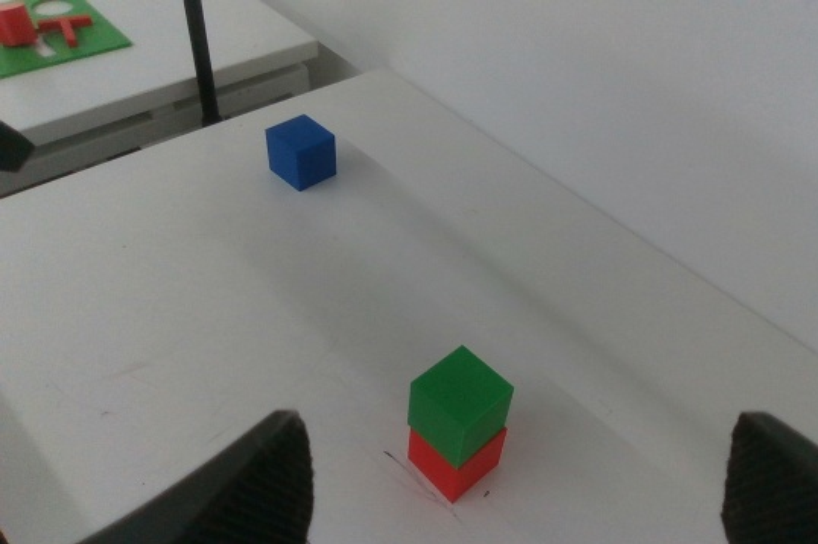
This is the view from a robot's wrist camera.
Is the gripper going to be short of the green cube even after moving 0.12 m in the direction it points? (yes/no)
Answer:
Yes.
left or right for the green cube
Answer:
left
